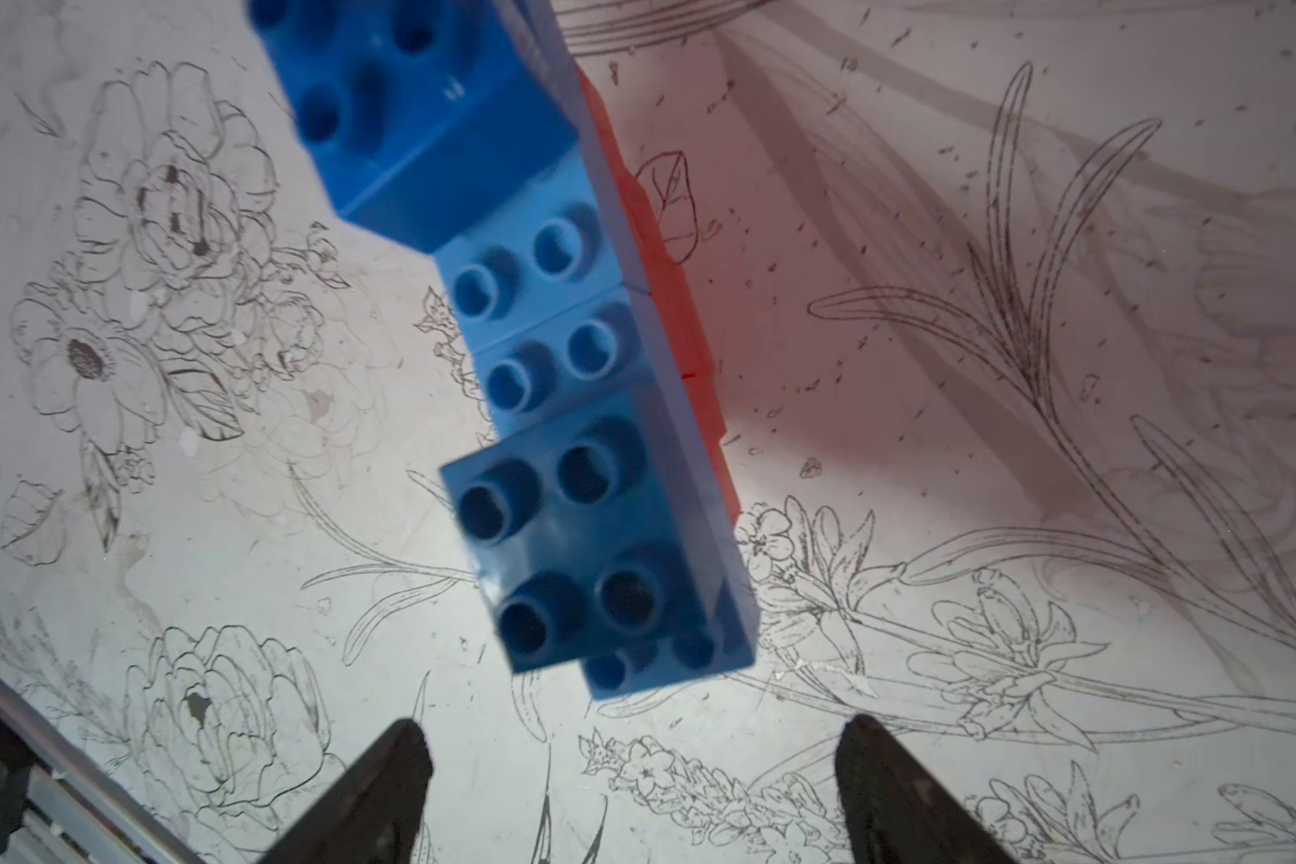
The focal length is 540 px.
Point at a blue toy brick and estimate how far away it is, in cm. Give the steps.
Pixel: (535, 257)
Edges: (447, 284), (602, 221)
Apparent size = sqrt((602 - 447)**2 + (284 - 221)**2) = 167 px
Real size ~ 2.8 cm
Distance = focal length * real size / apparent size = 540 * 2.8 / 167 = 9.1 cm
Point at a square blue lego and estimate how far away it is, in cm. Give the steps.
Pixel: (429, 122)
Edges: (302, 138), (502, 24)
Apparent size = sqrt((502 - 302)**2 + (138 - 24)**2) = 230 px
Real size ~ 2.9 cm
Distance = focal length * real size / apparent size = 540 * 2.9 / 230 = 6.8 cm
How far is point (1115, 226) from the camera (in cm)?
13.0
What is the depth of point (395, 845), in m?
0.085
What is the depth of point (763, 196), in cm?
15.1
